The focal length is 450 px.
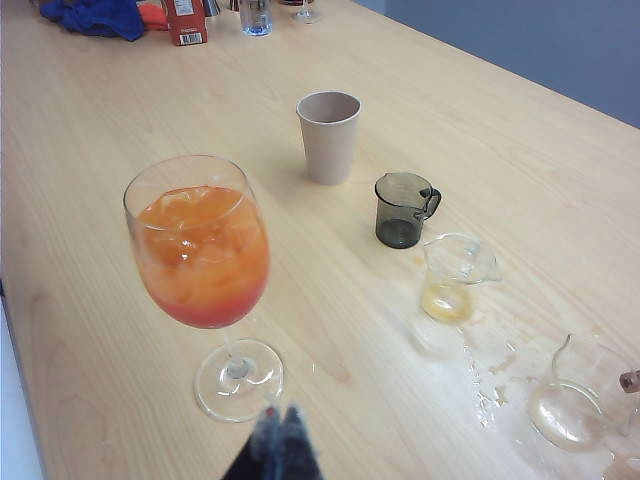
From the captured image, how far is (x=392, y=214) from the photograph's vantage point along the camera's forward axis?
45.5cm

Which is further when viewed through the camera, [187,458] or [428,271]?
[428,271]

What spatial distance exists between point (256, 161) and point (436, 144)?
0.248m

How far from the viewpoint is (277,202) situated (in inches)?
21.45

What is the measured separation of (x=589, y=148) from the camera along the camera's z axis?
0.616 meters

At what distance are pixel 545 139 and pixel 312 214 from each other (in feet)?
1.163

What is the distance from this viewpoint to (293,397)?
0.368m

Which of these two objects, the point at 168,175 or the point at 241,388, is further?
the point at 241,388

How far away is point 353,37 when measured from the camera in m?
0.903

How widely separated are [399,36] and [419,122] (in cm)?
32.6

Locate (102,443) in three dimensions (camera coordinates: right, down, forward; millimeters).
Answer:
(-168, 154, 343)

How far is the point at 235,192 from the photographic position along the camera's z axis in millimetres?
260

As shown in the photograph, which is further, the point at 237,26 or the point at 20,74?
the point at 237,26

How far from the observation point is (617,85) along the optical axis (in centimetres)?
141.1

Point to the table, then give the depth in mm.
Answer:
(481, 370), 383 mm

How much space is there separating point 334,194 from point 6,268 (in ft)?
1.183

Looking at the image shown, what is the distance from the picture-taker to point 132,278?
46.0 cm

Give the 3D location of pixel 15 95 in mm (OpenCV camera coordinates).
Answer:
(-510, -235, 748)
